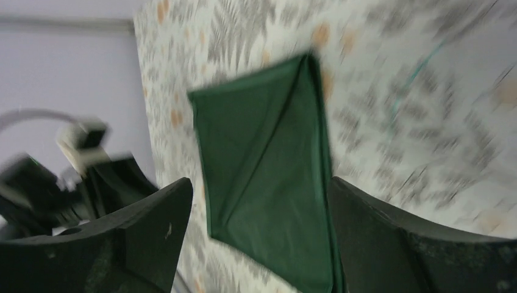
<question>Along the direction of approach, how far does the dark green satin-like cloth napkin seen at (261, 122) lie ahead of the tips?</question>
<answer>about 12.4 cm</answer>
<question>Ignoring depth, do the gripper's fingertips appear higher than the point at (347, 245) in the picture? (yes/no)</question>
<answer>yes</answer>
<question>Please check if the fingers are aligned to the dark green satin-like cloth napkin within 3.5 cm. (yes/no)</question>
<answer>no</answer>
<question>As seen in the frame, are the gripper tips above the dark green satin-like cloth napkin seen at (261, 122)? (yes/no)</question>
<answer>no</answer>
